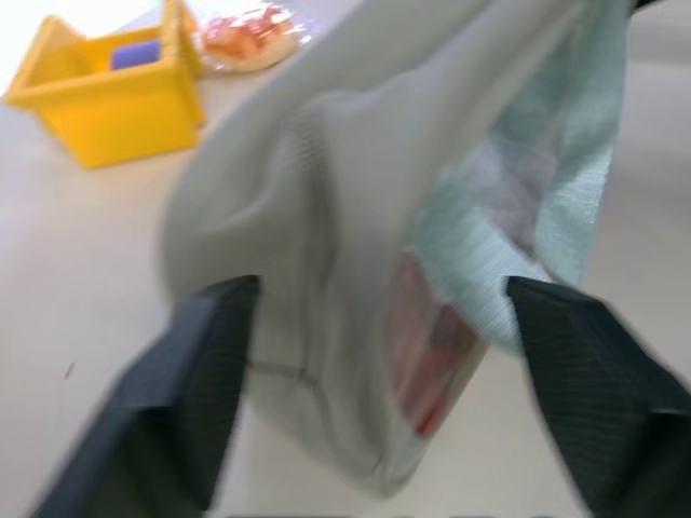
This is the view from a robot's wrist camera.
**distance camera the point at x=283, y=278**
4.2 inches

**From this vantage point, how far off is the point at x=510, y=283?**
3.9 inches

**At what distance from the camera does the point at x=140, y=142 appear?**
13.9 inches

